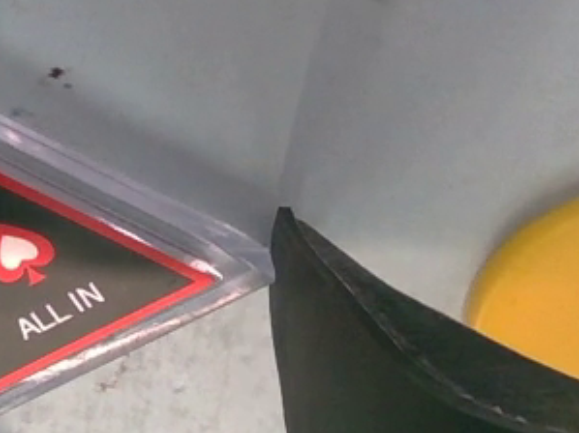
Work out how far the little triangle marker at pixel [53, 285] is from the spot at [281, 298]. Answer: 3.9 cm
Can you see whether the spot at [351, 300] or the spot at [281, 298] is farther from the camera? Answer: the spot at [281, 298]
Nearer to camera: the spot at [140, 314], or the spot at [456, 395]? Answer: the spot at [456, 395]
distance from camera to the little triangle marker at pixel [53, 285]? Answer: 14.2 cm
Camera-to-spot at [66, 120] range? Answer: 13.9 cm
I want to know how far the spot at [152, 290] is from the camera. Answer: 14.4 cm
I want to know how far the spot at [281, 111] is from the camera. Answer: 14.5 cm
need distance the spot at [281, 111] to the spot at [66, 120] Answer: 3.7 cm
